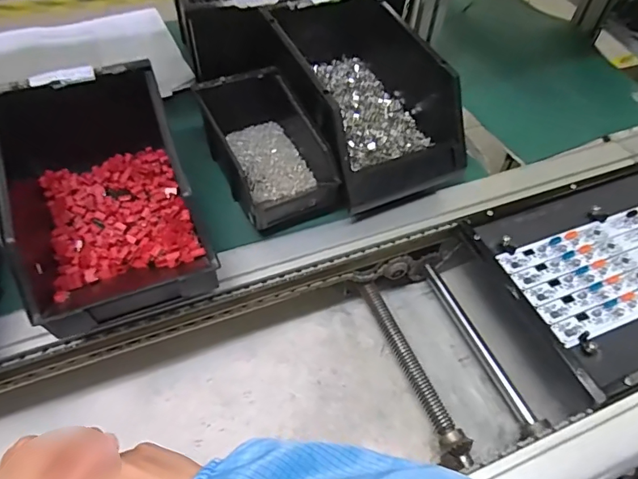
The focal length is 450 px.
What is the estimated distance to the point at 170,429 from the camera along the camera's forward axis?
46.3 centimetres

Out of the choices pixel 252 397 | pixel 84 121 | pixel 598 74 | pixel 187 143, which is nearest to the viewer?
pixel 252 397

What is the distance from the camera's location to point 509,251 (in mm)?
496

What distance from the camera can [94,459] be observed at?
303 mm

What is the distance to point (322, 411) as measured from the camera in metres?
0.483

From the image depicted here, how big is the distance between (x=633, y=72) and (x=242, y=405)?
3.040ft

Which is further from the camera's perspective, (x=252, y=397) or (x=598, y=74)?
(x=598, y=74)

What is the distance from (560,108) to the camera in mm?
688

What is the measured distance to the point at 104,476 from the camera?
0.980ft

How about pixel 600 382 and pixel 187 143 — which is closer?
pixel 600 382

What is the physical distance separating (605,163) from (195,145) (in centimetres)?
53.1

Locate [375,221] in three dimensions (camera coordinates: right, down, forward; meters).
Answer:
(0.065, -0.020, 0.517)

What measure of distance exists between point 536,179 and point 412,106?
0.181 meters

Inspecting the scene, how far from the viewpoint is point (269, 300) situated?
0.489 m

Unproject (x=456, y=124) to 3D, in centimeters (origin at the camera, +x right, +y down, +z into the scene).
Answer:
(15.6, -12.8, 51.1)

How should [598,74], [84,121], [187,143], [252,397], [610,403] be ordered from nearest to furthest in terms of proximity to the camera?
[610,403], [252,397], [187,143], [84,121], [598,74]

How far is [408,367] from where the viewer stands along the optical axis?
48.1 centimetres

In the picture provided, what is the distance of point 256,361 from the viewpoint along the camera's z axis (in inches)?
20.18

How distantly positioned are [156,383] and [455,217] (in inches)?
15.45

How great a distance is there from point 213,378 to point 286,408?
0.091 metres

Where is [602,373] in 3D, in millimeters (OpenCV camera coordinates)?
(265, 125, 404)

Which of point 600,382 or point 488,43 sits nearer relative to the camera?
point 600,382

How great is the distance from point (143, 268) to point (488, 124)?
515 millimetres
